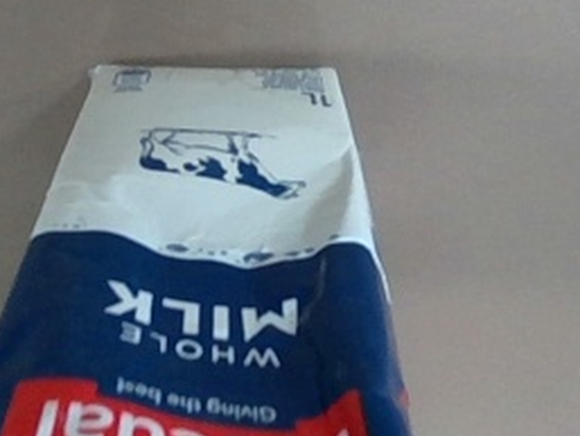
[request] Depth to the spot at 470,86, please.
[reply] about 28.6 centimeters
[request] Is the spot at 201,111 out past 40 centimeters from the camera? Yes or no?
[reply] no
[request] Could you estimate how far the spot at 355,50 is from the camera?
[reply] about 27.8 centimeters
